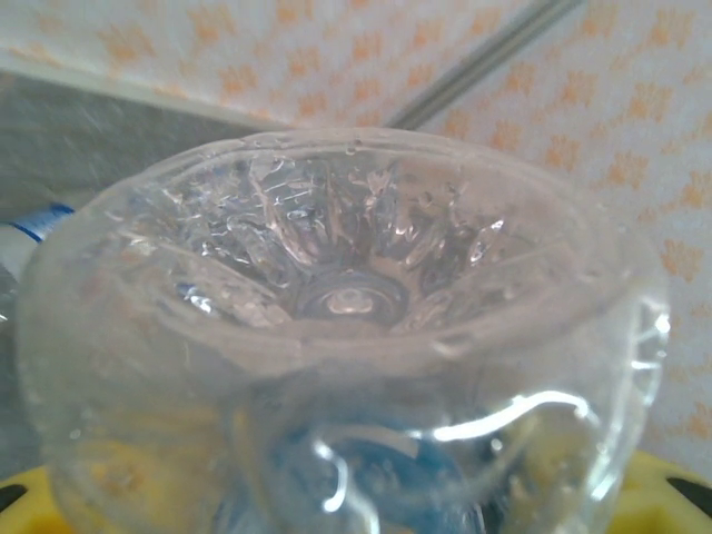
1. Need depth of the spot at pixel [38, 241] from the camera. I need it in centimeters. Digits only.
30.2
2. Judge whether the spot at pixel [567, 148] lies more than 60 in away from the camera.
No.
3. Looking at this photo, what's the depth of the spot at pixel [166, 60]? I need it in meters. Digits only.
0.508
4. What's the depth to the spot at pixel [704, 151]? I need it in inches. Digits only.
22.0
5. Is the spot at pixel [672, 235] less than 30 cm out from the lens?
No.
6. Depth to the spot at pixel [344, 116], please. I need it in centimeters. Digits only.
75.4
